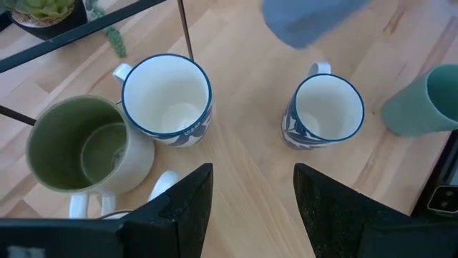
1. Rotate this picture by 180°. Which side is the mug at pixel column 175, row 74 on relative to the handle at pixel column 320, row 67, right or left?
right
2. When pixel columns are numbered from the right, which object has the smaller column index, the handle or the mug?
the handle
